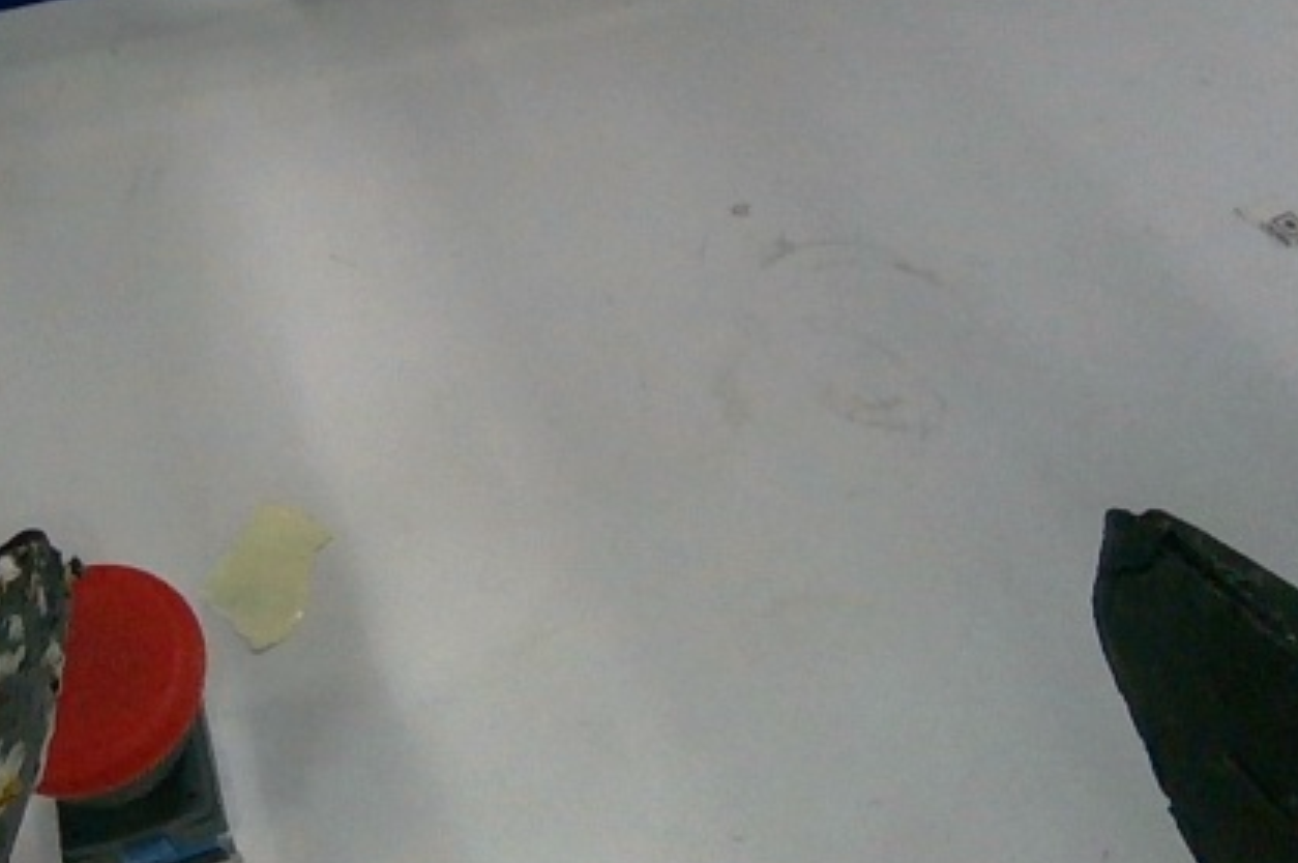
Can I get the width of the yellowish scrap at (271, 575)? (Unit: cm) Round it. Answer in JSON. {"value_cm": 2}
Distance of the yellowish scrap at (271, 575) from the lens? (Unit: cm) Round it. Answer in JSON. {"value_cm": 29}
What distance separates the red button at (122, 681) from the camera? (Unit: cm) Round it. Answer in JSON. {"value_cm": 20}
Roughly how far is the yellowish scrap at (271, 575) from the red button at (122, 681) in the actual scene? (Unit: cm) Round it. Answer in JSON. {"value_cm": 9}
